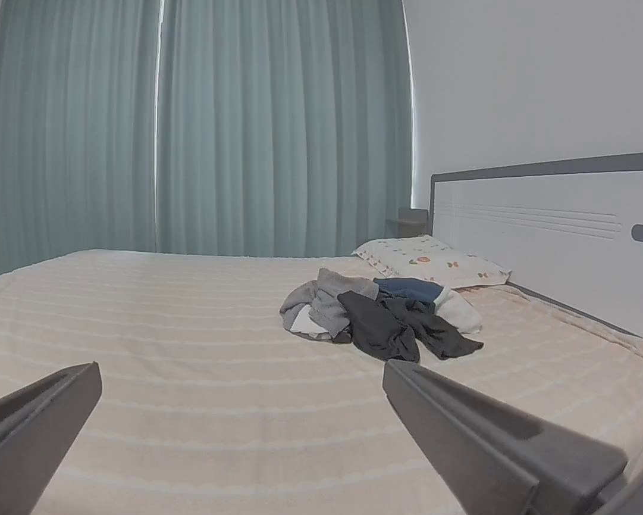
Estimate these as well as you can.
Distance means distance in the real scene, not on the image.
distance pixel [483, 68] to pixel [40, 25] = 3.03 meters
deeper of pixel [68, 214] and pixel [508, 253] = pixel [68, 214]
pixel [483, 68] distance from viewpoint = 1.19 meters
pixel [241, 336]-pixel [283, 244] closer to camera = pixel [241, 336]
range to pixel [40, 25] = 1.31 meters
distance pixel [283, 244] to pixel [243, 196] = 0.40 meters
